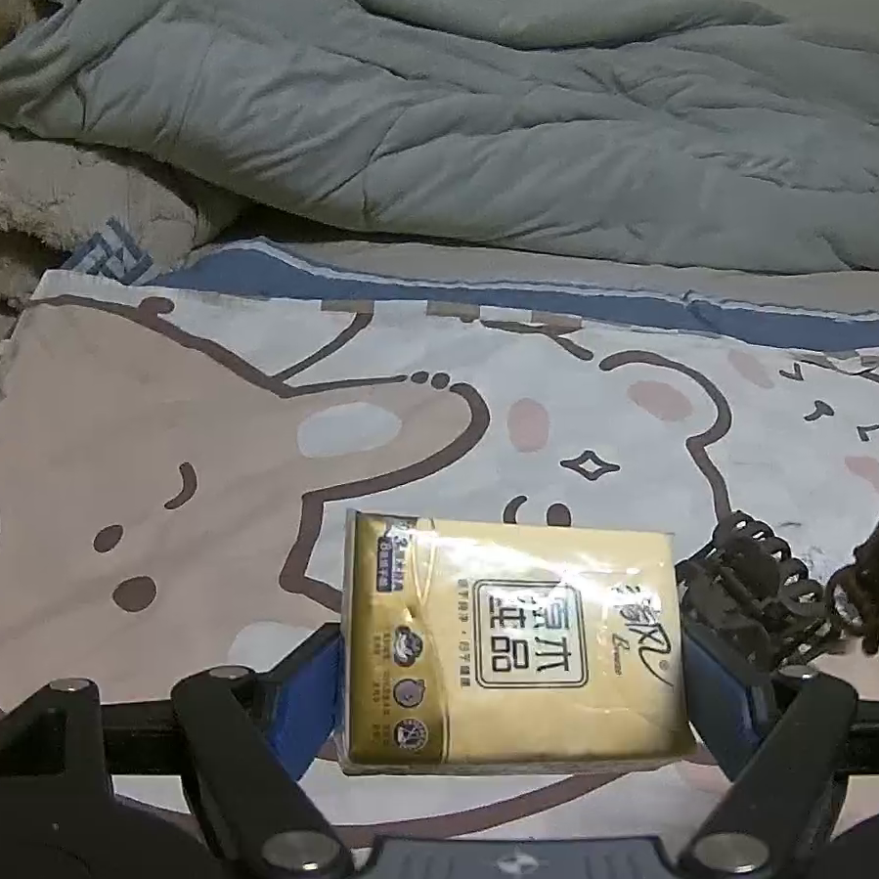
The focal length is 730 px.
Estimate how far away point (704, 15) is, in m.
0.924
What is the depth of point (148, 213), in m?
0.566
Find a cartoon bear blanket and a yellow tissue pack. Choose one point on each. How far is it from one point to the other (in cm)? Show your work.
Cartoon bear blanket: at (128, 506), depth ≈ 38.0 cm
Yellow tissue pack: at (493, 643), depth ≈ 13.6 cm
Gap in the image plane ≈ 22.0 cm
Depth gap = 38.0 − 13.6 = 24.4 cm
Total distance = √(gap in the image plane² + depth gap²) = √(22.0² + 24.4²) = 32.9 cm
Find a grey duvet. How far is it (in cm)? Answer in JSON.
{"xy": [334, 78], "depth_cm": 62.7}
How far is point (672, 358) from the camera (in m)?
0.553
